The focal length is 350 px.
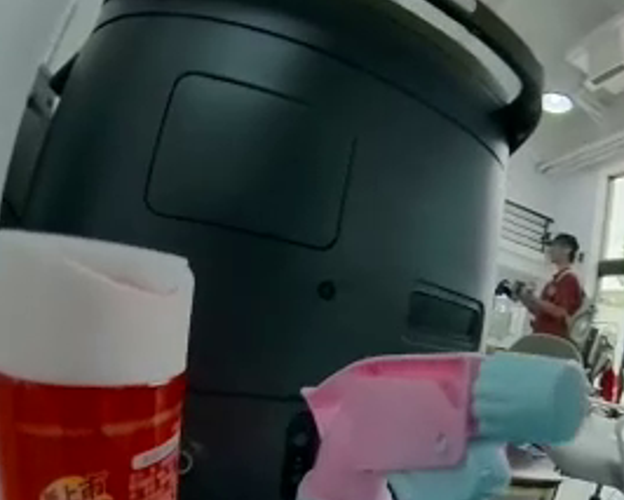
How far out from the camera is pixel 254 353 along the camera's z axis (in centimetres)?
28.2

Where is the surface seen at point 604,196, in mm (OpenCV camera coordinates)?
(4618, -1251, 4940)

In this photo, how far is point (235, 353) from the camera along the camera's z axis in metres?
0.278

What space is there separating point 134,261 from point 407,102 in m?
0.338

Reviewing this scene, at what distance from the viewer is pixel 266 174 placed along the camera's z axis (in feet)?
1.001

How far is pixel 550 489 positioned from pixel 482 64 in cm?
83.7

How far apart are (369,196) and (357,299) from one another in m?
0.095

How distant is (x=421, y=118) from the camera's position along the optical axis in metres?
0.368

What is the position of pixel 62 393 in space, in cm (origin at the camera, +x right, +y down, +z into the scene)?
(-5.8, 2.8, 7.0)

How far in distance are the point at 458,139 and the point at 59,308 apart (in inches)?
15.88

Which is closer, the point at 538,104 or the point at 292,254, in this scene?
the point at 292,254

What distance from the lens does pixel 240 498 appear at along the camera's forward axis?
25.8 centimetres

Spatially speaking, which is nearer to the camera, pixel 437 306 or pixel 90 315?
pixel 90 315

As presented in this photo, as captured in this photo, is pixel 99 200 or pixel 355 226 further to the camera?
pixel 355 226

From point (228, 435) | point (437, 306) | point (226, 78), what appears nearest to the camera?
point (228, 435)

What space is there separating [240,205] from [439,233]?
20.0 centimetres

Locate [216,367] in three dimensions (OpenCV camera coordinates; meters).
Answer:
(-0.078, 0.089, 0.272)

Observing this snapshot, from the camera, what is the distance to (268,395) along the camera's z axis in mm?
280

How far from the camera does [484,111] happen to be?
0.412m

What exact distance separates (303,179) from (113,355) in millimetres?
254

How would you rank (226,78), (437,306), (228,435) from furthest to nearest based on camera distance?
(437,306), (226,78), (228,435)

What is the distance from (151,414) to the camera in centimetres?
8.3

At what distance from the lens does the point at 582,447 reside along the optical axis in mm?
806
